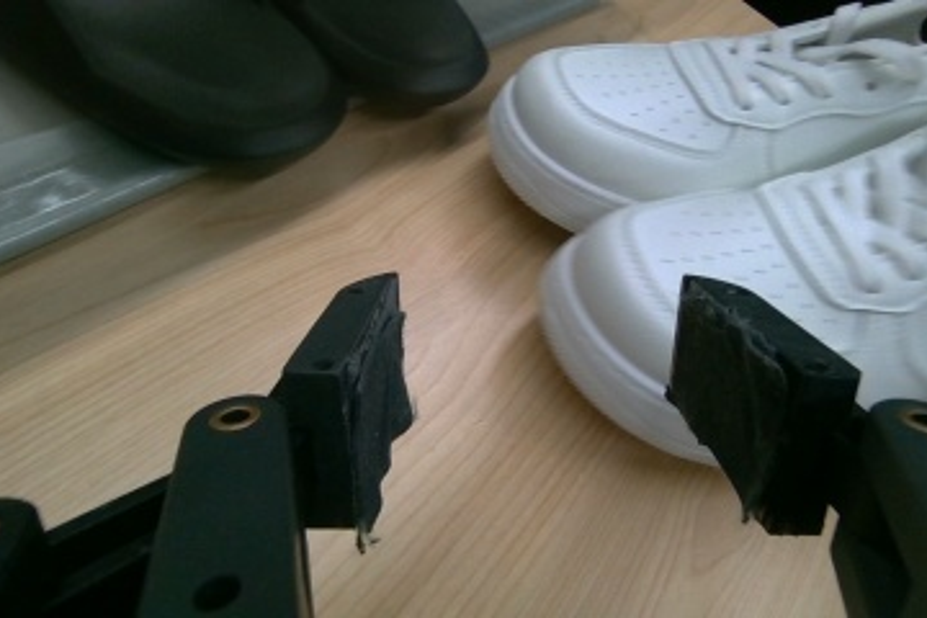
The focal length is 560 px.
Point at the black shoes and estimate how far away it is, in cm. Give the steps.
Location: (258, 65)
Edge pixels: (42, 81), (480, 81)
Apparent size = 480 - 42 = 438 px
Real size ≈ 17.6 cm
Distance = focal length * real size / apparent size = 560 * 17.6 / 438 = 22.5 cm
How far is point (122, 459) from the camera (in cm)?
16.6
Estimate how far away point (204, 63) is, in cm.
21.3
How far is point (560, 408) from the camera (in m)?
0.222
